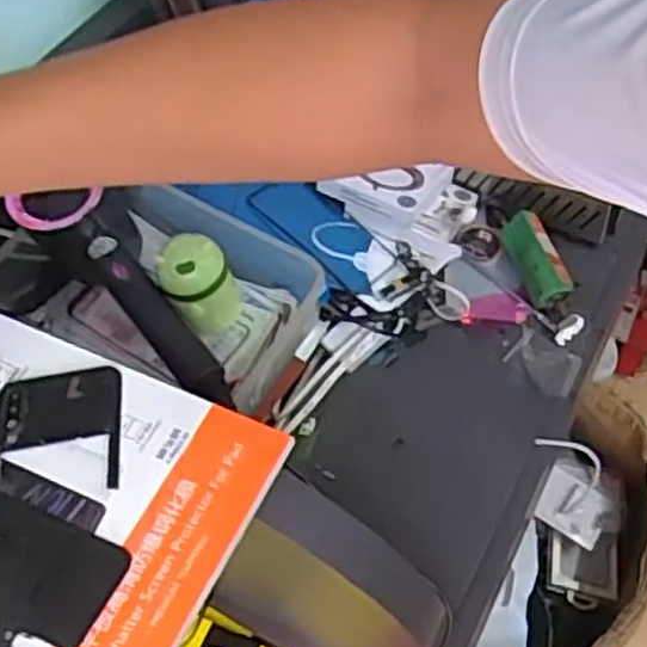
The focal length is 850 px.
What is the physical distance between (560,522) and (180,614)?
91.7 cm

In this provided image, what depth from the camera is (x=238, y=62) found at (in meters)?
0.40

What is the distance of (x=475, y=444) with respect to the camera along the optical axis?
764 mm

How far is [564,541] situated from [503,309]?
2.045 feet

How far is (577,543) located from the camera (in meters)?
1.28

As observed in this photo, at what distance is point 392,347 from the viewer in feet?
2.67

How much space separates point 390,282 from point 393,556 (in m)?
0.29

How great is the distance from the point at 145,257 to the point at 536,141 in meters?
0.56

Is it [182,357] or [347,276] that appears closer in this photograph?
[182,357]

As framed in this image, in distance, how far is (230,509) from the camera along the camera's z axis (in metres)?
0.50

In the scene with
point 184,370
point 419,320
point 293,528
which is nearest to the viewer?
point 293,528

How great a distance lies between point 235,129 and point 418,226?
435mm

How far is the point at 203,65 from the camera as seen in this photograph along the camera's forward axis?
0.40 meters

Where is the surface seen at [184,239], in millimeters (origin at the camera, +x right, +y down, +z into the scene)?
(-104, -66, 676)

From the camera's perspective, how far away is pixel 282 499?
54.8cm

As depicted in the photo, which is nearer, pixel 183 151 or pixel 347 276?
pixel 183 151

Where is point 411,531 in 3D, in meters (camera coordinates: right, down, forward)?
(0.077, 0.178, 0.737)

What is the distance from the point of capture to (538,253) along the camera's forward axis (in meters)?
0.80

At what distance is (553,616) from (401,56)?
1.11 meters

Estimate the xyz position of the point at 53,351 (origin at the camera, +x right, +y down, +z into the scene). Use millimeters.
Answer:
(-168, 17, 574)

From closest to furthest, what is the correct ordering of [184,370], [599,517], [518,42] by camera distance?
[518,42], [184,370], [599,517]

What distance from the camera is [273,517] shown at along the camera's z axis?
0.55 metres

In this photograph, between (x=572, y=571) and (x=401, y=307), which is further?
(x=572, y=571)
